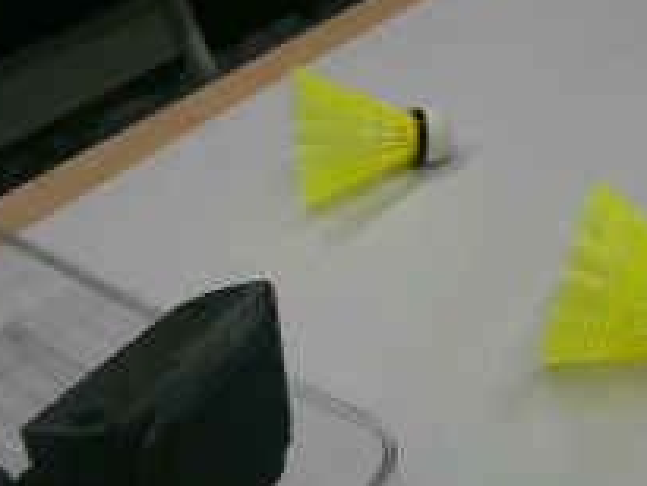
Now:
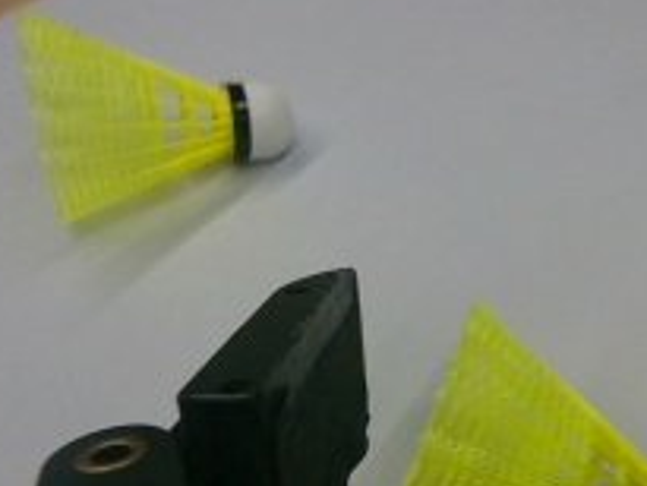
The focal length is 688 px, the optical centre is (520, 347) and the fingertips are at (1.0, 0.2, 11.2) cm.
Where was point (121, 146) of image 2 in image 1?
[348, 145]
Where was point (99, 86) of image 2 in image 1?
[338, 106]
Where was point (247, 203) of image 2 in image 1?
[421, 192]
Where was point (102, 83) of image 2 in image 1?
[340, 105]
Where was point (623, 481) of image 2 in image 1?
out of view
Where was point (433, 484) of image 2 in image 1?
[568, 300]
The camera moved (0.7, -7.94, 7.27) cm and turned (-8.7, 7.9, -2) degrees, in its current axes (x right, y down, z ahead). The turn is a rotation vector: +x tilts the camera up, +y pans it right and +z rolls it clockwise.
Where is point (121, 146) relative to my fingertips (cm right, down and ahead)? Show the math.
Same point in image 1: (348, 145)
Lens distortion: small
Without the rotation = (348, 145) rotated by (8.7, -7.9, 2) degrees = (238, 4)
Shift in y = 4 - 146 = -142 px
Pixels from centre = 4 - 347 = -343 px
Depth = (focal length × move down - pixels from centre × move ahead) / shift = (688 × (-7.94) - (-343) × 7.27) / (-142) = (-5462.72 - (-2493.61)) / (-142) = -2969.11 / (-142) = 20.9 cm
Right of the camera ≈ -12.3 cm
Down from the camera ≈ -6.2 cm
From the fingertips = (right, down, depth) - fingertips = (-12.3, -6.2, 20.9) - (1.0, 0.2, 11.2) = (-13.3, -6.4, 9.7) cm
Between the fingers? no
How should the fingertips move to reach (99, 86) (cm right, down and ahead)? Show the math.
Same point in image 1: (338, 106)
Lens distortion: small
Without the rotation = (338, 106) rotated by (8.7, -7.9, 2) degrees = (226, -44)
Shift in y = -44 - 86 = -130 px
Pixels from centre = -44 - 347 = -391 px
Depth = (focal length × move down - pixels from centre × move ahead) / shift = (688 × (-7.94) - (-391) × 7.27) / (-130) = (-5462.72 - (-2842.57)) / (-130) = -2620.15 / (-130) = 20.2 cm
Right of the camera ≈ -12.5 cm
Down from the camera ≈ -7.8 cm
From the fingertips = (right, down, depth) - fingertips = (-12.5, -7.8, 20.2) - (1.0, 0.2, 11.2) = (-13.5, -8.0, 9.0) cm
Between the fingers? no
